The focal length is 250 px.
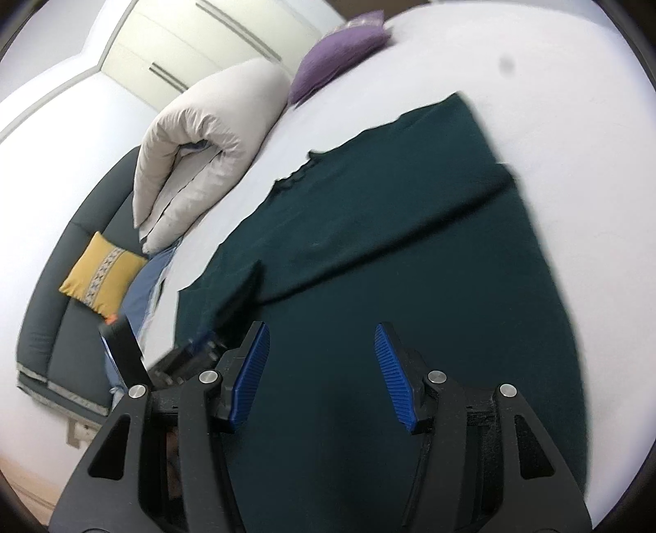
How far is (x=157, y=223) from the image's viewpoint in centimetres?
99.7

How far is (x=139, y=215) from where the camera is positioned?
0.977 m

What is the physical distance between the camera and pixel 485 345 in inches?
4.81

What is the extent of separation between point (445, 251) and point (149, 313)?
3.418 feet

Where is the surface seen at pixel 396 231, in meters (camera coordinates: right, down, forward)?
(0.062, -0.035, 0.205)

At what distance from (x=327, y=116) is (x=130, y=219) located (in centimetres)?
149.9

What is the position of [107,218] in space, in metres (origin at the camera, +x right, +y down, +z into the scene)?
(-1.406, -0.354, 1.209)

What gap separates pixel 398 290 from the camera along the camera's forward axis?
18.4 centimetres

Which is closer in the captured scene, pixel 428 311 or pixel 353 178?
pixel 428 311

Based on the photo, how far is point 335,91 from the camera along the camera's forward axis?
0.592 meters

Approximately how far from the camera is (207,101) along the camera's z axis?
2.138ft

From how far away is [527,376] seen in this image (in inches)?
3.79

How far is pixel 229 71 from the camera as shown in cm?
83.6

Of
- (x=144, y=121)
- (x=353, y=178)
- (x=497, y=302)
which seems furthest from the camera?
(x=144, y=121)

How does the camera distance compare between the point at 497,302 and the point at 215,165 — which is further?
the point at 215,165

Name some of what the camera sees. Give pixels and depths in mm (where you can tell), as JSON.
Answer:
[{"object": "dark headboard", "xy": [77, 253]}, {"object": "yellow cushion", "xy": [103, 272], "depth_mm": 1023}]

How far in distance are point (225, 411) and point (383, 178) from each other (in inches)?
9.90

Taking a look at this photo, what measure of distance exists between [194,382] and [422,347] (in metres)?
0.133
